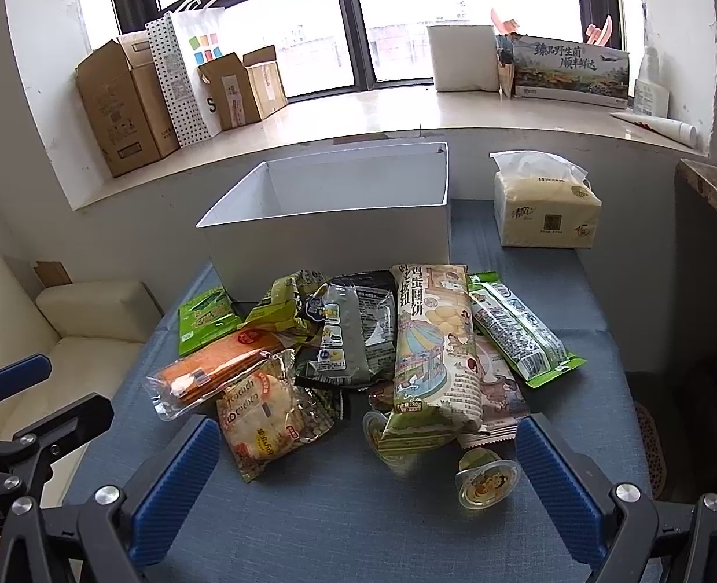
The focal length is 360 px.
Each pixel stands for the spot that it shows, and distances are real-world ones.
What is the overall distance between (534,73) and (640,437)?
2.476ft

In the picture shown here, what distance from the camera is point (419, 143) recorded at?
1.540 feet

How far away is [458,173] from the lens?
1.761 ft

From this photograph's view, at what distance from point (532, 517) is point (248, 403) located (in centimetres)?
24.6

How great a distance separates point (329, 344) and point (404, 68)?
0.980 m

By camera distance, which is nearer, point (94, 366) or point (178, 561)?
point (178, 561)

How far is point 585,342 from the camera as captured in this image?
0.997 feet

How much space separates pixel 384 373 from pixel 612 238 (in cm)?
53.6

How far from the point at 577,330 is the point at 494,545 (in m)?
0.230

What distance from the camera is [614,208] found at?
49.3 cm

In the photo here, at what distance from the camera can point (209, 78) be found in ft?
2.507

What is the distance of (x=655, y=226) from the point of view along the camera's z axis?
48.3 cm

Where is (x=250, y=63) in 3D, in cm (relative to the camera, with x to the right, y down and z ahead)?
(-33.8, -72.1, 91.9)

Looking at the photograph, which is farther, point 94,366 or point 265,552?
point 94,366

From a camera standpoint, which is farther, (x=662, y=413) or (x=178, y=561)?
(x=662, y=413)

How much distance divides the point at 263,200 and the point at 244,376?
0.318 metres

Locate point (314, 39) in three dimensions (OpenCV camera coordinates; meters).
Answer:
(-0.137, -0.783, 0.893)

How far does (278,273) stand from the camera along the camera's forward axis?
1.333ft

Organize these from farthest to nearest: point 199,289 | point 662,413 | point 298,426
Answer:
point 662,413, point 199,289, point 298,426

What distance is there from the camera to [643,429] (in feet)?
2.274

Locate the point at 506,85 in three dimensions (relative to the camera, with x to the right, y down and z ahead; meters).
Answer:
(0.321, -0.463, 0.645)

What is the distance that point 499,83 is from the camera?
713mm

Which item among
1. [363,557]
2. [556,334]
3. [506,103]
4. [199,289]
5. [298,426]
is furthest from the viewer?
[506,103]
